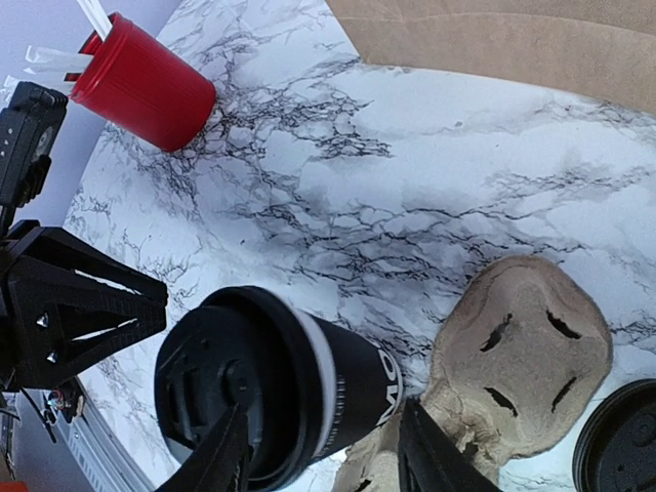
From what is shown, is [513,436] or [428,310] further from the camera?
[428,310]

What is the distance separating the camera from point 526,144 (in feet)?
0.687

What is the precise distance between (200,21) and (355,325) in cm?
53.1

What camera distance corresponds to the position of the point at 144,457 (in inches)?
11.76

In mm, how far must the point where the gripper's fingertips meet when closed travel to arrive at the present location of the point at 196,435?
56

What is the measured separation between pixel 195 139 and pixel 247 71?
10.0 cm

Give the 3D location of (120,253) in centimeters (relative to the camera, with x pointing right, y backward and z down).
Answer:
(-25.0, -39.7, 1.4)

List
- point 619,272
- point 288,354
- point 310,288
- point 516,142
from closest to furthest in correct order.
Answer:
1. point 288,354
2. point 619,272
3. point 516,142
4. point 310,288

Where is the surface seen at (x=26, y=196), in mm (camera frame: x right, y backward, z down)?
(-133, -121, -21)

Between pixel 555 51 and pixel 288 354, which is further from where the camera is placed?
pixel 555 51

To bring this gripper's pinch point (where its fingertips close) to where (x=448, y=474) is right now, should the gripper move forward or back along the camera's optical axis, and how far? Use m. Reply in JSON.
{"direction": "back", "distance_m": 0.036}

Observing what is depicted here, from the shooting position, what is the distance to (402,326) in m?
0.221

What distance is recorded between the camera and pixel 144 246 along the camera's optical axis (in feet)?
1.227

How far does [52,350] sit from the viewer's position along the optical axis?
0.132 m

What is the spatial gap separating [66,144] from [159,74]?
0.359 meters

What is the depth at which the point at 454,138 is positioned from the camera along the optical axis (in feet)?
0.772

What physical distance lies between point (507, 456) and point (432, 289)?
11.6cm

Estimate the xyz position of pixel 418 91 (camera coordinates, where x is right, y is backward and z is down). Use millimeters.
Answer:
(79, -259, -121)

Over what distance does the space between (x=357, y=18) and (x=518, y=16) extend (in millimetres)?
119

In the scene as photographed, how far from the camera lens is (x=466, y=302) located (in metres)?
0.195

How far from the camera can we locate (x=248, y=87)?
360 millimetres

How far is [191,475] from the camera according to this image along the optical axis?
5.9 cm

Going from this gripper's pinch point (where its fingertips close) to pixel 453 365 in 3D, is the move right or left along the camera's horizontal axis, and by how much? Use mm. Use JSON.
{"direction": "right", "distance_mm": 65}

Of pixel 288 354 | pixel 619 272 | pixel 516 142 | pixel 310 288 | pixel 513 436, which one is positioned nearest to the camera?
pixel 288 354

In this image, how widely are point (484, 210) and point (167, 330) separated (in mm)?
298

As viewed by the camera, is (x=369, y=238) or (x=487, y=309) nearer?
(x=487, y=309)

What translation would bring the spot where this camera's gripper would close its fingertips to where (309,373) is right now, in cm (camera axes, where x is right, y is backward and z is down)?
(-0.5, -1.7, -0.9)
